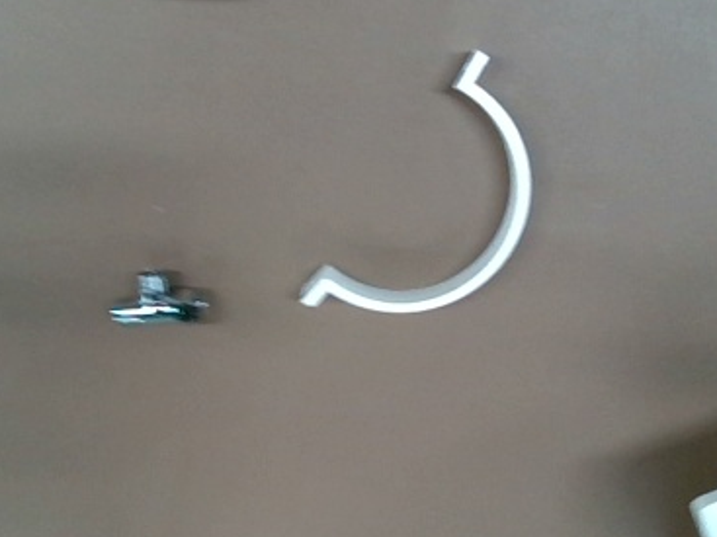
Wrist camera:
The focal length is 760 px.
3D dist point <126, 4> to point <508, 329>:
33.4 cm
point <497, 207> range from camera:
51.3 cm
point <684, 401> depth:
55.1 cm
